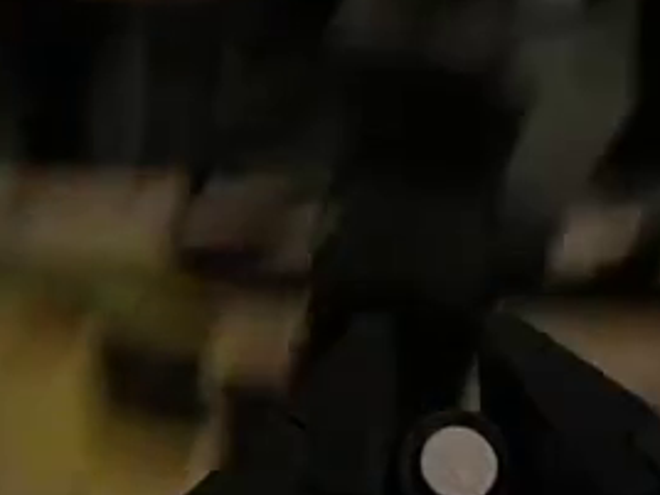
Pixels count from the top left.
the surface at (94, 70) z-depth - 1608 mm
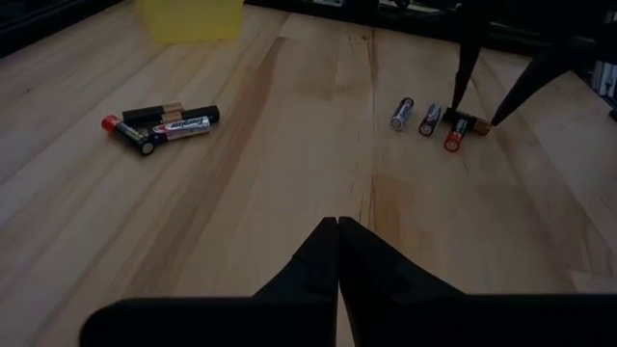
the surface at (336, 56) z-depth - 426 mm
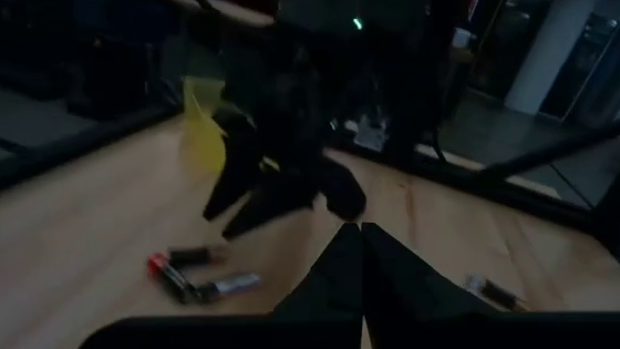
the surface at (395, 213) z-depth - 478 mm
